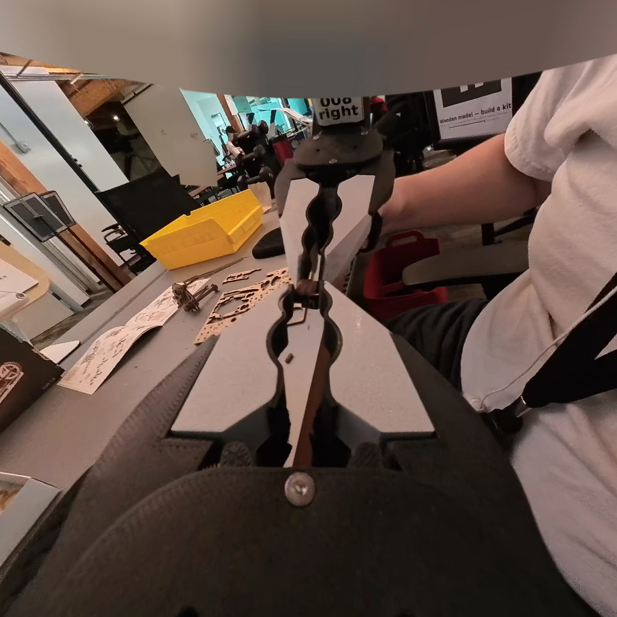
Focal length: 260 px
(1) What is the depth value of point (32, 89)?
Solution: 412 centimeters.
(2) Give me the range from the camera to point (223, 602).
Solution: 4 centimeters.
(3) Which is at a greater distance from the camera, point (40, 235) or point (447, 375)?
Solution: Point (40, 235).
